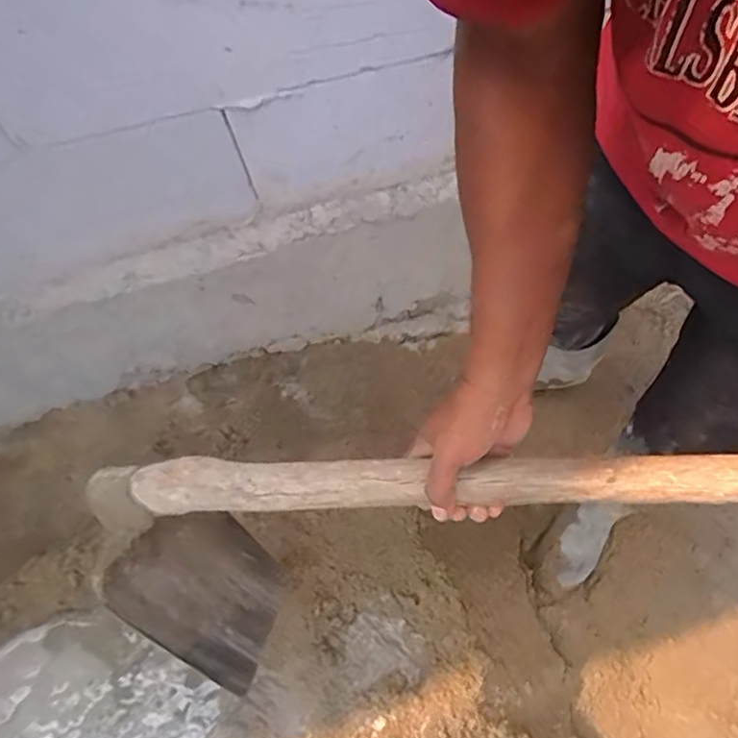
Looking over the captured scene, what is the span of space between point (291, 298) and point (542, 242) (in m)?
0.741

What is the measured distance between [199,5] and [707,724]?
4.328ft

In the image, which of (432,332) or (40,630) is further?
(432,332)

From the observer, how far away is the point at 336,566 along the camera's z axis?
2.894 ft

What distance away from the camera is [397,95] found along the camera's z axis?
89.0 centimetres

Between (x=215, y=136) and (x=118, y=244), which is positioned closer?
(x=215, y=136)

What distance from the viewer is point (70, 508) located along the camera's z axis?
4.147 feet

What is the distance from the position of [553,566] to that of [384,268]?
631 millimetres

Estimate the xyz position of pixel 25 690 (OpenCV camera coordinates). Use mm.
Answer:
(-482, 463, 887)

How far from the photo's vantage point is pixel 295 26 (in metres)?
0.782

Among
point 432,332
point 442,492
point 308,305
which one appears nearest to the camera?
point 442,492

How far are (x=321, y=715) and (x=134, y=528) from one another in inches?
17.08

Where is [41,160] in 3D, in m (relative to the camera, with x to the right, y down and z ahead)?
(-0.382, -0.242, 0.812)

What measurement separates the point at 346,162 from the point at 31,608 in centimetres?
80.6

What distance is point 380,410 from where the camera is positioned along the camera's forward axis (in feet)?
4.143

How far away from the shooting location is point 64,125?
2.587 ft

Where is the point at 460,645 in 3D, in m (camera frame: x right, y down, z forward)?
(0.129, 0.386, 0.786)

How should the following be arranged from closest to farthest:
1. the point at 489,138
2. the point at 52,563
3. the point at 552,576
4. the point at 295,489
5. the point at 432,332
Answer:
the point at 489,138, the point at 295,489, the point at 52,563, the point at 552,576, the point at 432,332

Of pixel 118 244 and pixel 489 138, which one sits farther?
pixel 118 244

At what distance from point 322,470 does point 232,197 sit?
54.7 centimetres

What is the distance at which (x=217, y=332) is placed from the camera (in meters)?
1.144

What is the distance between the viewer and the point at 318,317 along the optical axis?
46.96 inches

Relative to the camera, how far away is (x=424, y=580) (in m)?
0.839
